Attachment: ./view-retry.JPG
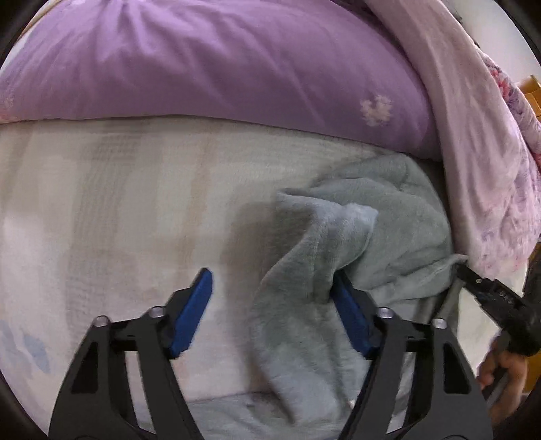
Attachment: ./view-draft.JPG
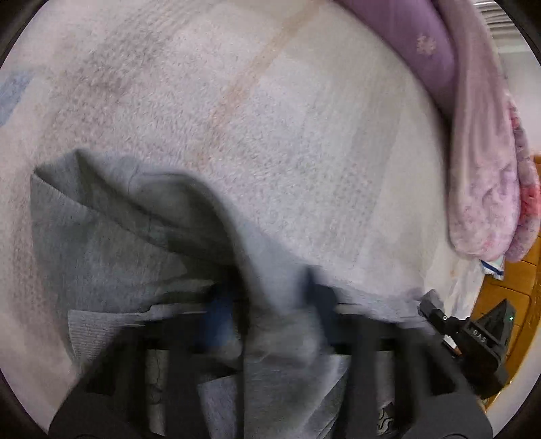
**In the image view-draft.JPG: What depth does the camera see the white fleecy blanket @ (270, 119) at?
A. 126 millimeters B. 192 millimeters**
A

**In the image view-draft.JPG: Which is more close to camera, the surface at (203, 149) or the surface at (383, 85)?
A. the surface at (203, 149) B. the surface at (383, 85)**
A

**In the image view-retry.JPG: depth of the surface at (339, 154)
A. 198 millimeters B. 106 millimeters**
A

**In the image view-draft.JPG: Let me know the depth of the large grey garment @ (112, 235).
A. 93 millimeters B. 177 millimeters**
A

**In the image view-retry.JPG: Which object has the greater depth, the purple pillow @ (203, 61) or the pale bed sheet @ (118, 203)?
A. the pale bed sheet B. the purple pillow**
A

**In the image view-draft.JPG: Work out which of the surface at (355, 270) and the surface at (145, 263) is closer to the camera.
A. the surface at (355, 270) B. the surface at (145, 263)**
B

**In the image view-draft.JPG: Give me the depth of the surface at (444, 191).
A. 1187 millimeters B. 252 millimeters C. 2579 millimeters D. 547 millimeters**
B

